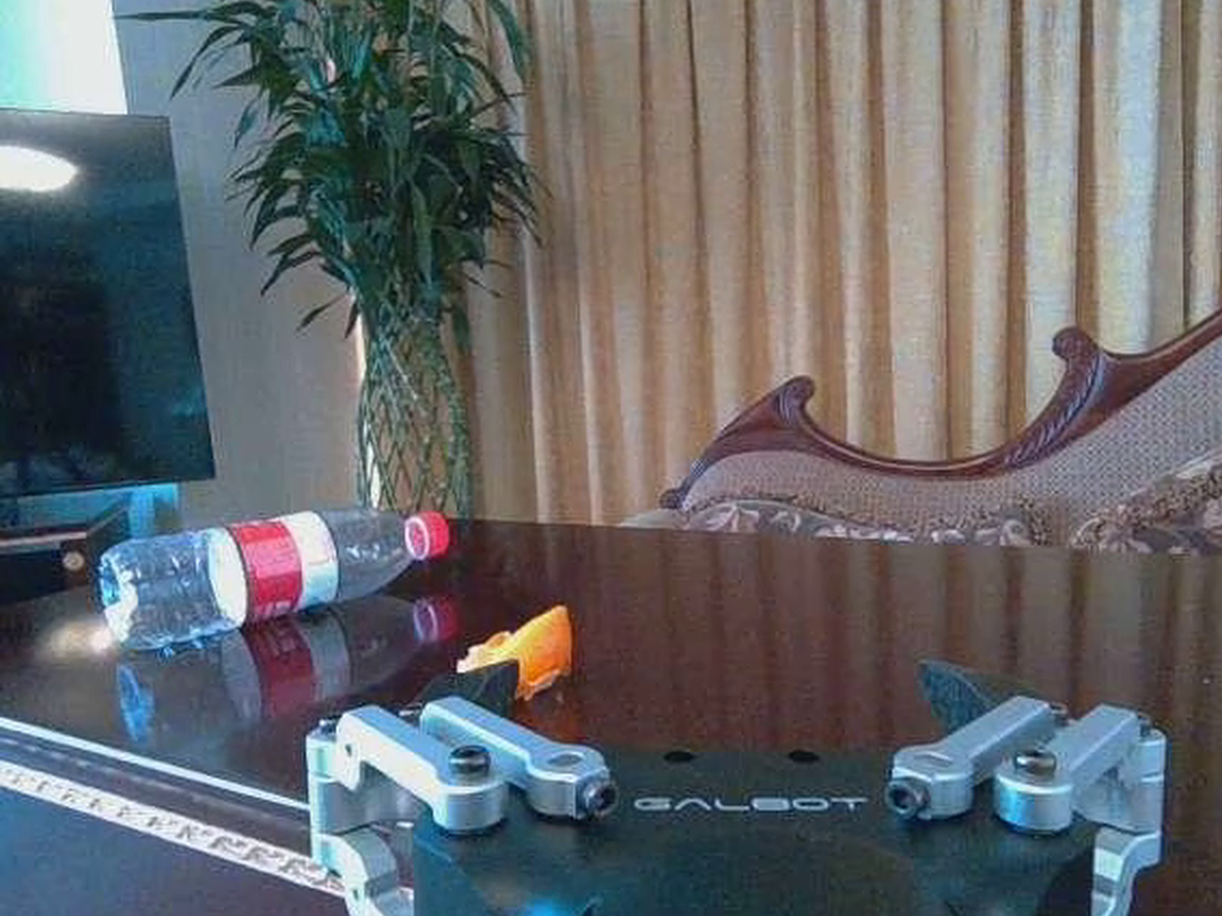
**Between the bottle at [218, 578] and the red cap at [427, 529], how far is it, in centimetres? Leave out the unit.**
13.8

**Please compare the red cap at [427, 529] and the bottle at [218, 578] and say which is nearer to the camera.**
bottle

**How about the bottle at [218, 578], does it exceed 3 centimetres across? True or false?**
True.

